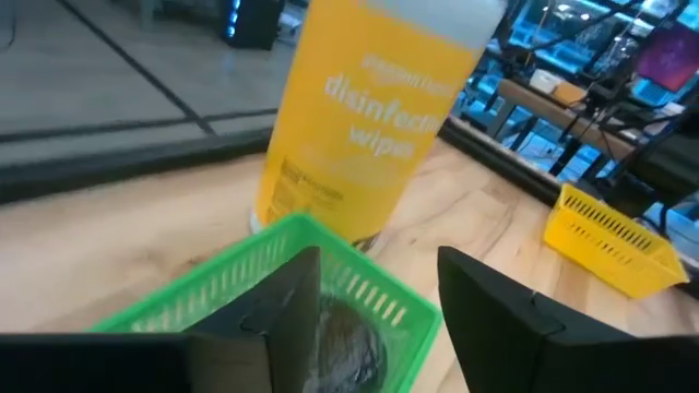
Would the gripper still be short of the yellow tray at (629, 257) after advancing 20 centimeters in the direction it points? (Y/N) -> Y
How far should the hand move laterally to line up with the yellow tray? [centimetres] Reply in plain English. -> 31.7 centimeters right, roughly.
